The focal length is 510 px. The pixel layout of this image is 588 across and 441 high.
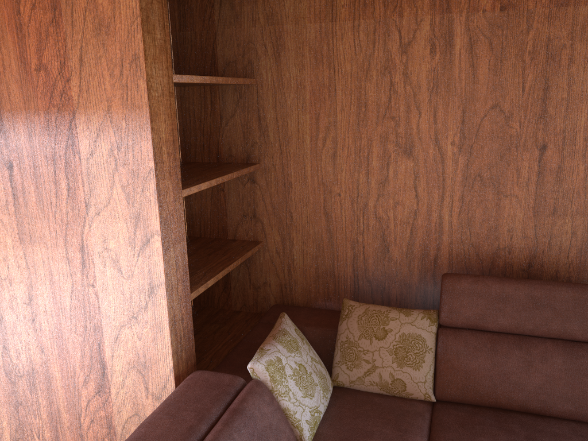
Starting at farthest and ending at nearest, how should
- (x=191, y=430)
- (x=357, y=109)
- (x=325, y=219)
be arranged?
(x=325, y=219)
(x=357, y=109)
(x=191, y=430)

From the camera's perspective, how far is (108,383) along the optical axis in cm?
185

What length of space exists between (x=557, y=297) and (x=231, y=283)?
58.2 inches

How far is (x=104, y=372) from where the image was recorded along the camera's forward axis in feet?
6.05

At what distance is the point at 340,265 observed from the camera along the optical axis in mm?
2371

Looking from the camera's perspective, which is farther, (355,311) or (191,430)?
(355,311)

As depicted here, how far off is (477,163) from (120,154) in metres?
1.37

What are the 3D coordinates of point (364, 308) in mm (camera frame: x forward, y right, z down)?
(2107, 259, 353)

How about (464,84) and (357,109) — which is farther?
(357,109)

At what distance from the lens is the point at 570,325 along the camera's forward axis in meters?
1.88

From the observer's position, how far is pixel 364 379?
1997 millimetres

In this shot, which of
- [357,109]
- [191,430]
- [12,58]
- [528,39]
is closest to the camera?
[191,430]

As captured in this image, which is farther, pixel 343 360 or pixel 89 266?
pixel 343 360

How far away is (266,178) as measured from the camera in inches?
93.6

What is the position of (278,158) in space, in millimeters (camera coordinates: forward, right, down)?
(2336, -108, -297)

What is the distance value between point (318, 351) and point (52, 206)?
121cm

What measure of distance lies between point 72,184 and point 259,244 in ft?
3.12

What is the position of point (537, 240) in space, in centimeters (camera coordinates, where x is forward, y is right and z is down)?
(208, 96, 7)

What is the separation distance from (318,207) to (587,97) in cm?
115

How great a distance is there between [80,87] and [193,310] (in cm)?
136

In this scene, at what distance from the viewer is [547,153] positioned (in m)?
1.99

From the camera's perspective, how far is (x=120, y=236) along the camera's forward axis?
167 centimetres

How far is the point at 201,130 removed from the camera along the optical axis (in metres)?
2.42
